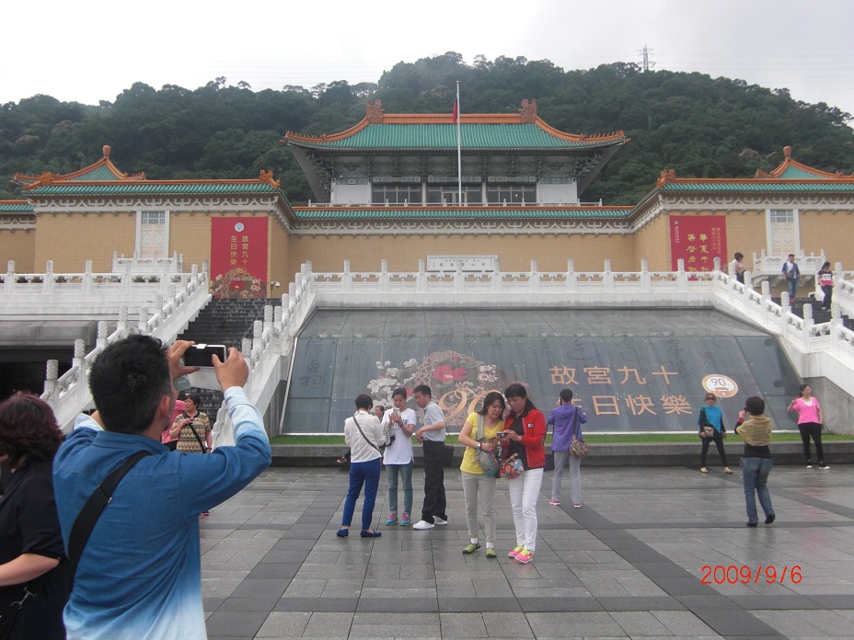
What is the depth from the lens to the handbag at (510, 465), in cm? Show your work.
Opposite edges: (514, 453), (514, 478)
Physical span across the view ≈ 23.2 cm
Apparent span = 478 - 453 = 25 px
Focal length ≈ 810 px
Depth = focal length × physical span / apparent span = 810 × 23.2 / 25 = 751.7 cm
